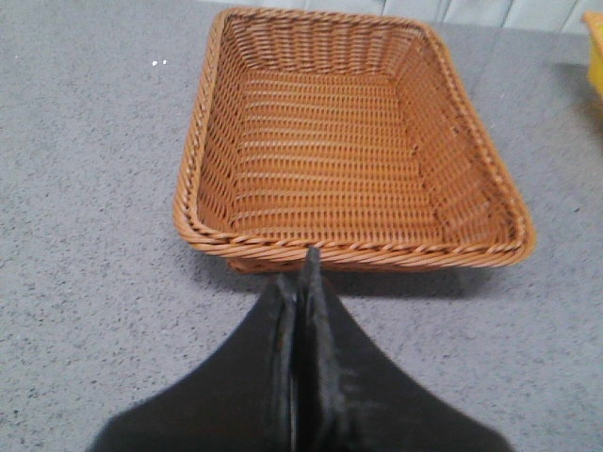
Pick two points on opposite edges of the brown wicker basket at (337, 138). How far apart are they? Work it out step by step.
Physical size ~ 24.4 cm
Opposite edges: (187, 139), (490, 139)
Size in the image = 490 - 187 = 303 px
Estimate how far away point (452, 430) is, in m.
0.057
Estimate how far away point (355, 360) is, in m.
0.075
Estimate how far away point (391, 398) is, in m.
0.064
